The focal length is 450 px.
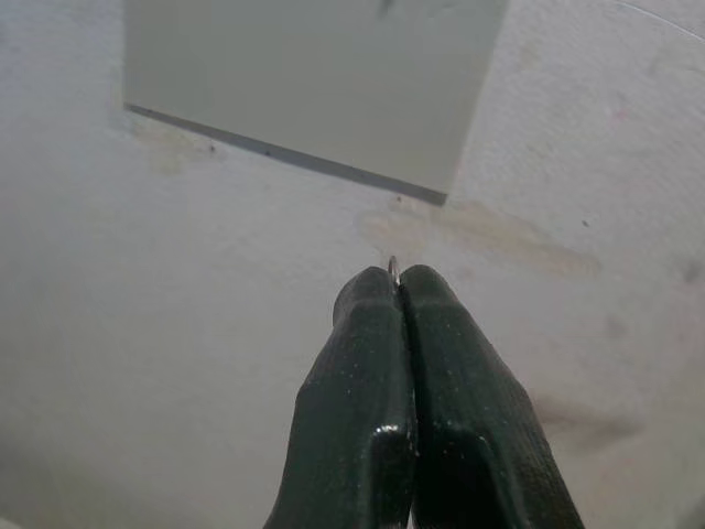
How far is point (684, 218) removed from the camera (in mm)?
270

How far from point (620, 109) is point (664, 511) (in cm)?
32.0

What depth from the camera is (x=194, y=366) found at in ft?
1.497

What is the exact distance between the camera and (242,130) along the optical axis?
336 millimetres

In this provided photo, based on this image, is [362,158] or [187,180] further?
[187,180]

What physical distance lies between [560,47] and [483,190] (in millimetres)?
93

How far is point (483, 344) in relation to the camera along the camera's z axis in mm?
70

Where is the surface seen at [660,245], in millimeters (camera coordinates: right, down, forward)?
(196, -10, 279)

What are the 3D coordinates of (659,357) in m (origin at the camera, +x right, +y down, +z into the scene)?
(0.215, 0.067, 0.307)

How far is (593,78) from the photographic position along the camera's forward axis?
0.255 m

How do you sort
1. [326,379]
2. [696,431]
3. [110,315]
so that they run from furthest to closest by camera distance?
1. [110,315]
2. [696,431]
3. [326,379]

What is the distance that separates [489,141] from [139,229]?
1.031 feet

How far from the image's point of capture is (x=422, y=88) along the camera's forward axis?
0.927 ft

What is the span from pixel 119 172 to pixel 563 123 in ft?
1.166

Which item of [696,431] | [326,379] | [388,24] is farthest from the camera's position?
[696,431]

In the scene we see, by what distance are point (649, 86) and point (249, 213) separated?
283 millimetres

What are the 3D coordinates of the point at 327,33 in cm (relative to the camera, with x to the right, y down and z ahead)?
(-1.5, -14.7, 28.7)

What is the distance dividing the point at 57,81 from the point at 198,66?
0.477 feet

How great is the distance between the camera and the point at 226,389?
45.4 centimetres

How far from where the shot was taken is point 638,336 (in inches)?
12.03

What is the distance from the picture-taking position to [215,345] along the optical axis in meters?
0.435

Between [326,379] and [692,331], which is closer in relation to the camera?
[326,379]
